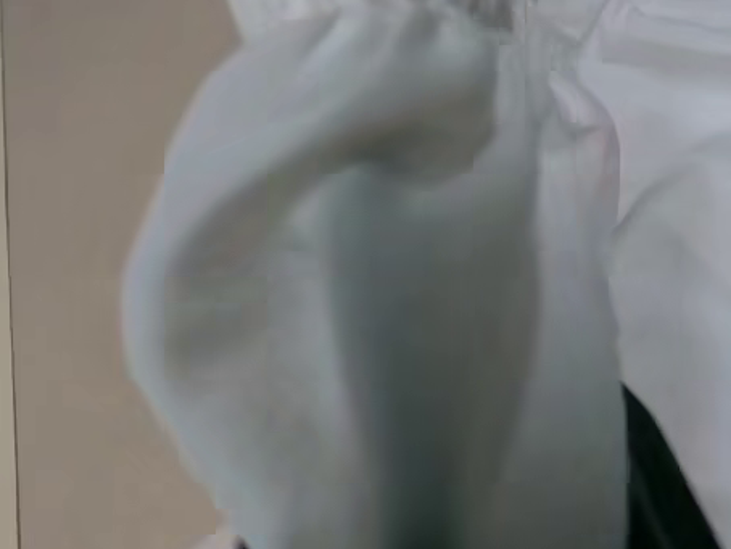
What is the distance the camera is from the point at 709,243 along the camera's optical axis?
19.5 centimetres

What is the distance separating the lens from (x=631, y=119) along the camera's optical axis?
0.715ft

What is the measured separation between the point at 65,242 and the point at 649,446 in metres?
0.346

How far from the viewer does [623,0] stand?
0.234m

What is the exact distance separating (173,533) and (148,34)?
30.5cm

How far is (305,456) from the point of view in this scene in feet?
0.234

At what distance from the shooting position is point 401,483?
0.073m

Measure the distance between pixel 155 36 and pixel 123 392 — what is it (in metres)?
0.233

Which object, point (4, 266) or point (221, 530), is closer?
point (221, 530)

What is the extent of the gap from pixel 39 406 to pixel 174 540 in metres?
0.114

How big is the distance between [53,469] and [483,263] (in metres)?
0.269

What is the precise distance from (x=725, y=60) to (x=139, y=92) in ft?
1.026

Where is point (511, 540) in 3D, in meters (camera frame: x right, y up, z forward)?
(0.017, -0.032, 0.077)

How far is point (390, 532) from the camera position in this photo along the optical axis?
0.071m

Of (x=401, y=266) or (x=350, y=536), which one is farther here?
(x=401, y=266)

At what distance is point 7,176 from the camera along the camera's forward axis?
413 millimetres

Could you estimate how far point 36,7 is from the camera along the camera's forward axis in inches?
19.53

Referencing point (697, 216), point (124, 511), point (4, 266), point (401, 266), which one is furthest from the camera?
point (4, 266)

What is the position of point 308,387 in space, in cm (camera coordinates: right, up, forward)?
(-0.7, -1.3, 7.6)

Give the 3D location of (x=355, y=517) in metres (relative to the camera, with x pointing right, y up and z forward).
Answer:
(-0.001, -0.027, 0.070)

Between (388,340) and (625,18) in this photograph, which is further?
(625,18)

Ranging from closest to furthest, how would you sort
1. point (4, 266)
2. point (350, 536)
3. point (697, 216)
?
1. point (350, 536)
2. point (697, 216)
3. point (4, 266)

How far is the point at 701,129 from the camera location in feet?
0.687
